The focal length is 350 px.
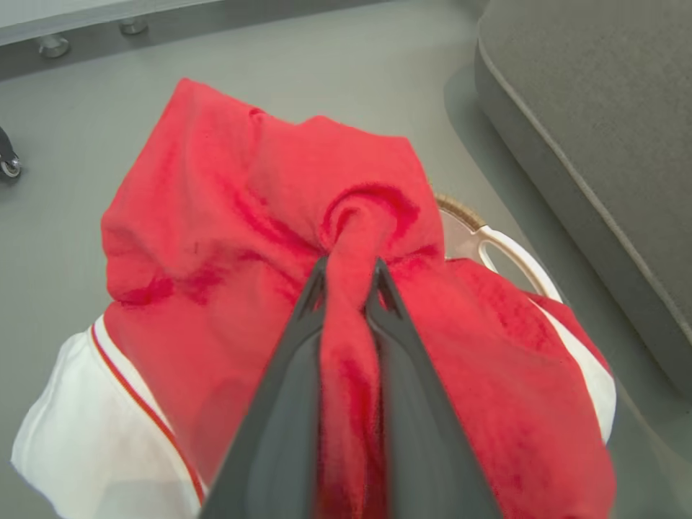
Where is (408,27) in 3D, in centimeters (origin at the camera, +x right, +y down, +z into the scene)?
(10.4, -38.4, 56.6)

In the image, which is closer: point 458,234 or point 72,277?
point 458,234

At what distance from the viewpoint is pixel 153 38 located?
48.2 cm

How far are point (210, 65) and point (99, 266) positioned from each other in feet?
1.024

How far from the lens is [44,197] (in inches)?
14.99

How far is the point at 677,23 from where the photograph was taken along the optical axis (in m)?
0.239

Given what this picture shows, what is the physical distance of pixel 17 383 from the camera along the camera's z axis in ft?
1.044

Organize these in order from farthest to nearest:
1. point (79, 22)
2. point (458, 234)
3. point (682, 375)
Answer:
point (79, 22) → point (682, 375) → point (458, 234)

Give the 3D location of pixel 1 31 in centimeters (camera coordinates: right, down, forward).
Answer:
(-39.1, -25.9, 36.2)

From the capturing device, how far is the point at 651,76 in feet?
0.869

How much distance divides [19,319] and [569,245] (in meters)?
0.635

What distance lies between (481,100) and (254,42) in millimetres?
338

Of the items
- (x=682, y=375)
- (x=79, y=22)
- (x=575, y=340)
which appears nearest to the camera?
(x=575, y=340)

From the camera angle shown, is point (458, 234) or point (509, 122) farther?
point (509, 122)

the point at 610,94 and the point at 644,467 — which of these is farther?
the point at 644,467

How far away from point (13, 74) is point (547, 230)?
736 mm

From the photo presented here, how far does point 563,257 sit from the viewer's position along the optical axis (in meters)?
0.453

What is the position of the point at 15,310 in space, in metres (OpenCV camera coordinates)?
(-0.332, 0.052, 0.339)

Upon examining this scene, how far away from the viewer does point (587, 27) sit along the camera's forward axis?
0.292 metres

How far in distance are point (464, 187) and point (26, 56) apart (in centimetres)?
62.1

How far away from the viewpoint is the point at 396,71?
0.527 meters

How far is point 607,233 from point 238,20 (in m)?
0.570

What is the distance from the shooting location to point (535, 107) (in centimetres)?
36.6
